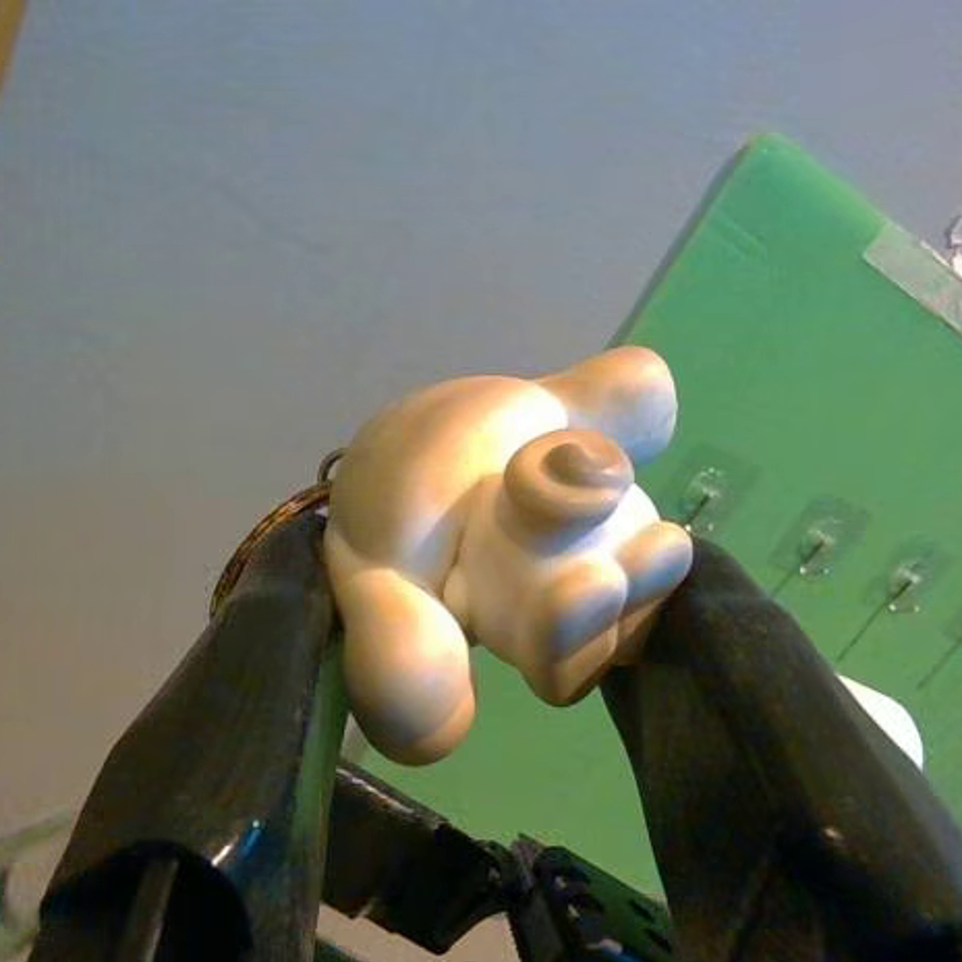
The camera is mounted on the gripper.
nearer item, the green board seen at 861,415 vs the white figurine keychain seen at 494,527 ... white figurine keychain
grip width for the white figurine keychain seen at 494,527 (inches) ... 1.4
